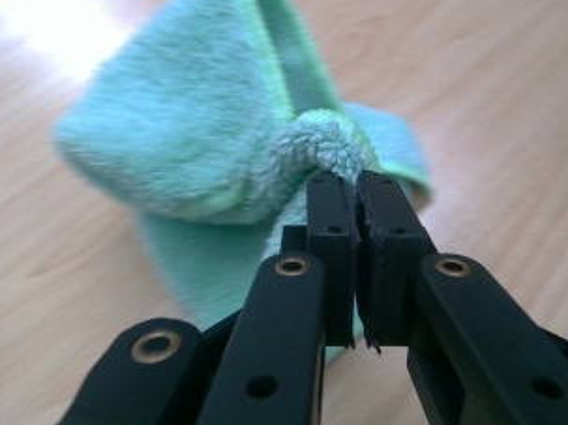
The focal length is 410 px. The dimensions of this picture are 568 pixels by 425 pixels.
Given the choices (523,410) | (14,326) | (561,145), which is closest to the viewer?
(523,410)

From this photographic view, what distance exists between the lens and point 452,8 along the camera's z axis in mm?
273

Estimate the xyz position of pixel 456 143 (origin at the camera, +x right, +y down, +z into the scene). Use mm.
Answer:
(95, -38, 216)

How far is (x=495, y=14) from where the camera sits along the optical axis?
267 millimetres

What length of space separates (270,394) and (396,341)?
0.041 meters

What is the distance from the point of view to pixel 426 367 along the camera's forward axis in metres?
0.075

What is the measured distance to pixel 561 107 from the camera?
0.733 feet

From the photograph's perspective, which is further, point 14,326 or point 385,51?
point 385,51

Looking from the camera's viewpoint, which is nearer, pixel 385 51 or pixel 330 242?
pixel 330 242

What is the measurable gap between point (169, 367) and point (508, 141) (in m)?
0.219

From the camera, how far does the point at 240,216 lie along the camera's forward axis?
16.5 centimetres

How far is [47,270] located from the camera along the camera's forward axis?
19.8 cm

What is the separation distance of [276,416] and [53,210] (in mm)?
203

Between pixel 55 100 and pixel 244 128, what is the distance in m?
0.159

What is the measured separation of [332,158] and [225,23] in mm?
74

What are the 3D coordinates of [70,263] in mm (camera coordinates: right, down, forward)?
(-99, 24, 199)

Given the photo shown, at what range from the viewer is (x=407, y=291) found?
8.2 centimetres

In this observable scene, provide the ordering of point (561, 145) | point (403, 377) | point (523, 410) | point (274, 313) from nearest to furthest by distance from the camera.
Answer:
point (523, 410)
point (274, 313)
point (403, 377)
point (561, 145)

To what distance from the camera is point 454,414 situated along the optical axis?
65mm

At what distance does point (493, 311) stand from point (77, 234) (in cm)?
19.6

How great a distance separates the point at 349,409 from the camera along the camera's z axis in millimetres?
157

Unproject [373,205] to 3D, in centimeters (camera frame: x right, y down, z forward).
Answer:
(2.1, -0.2, 9.4)

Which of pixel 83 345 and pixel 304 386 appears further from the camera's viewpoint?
pixel 83 345
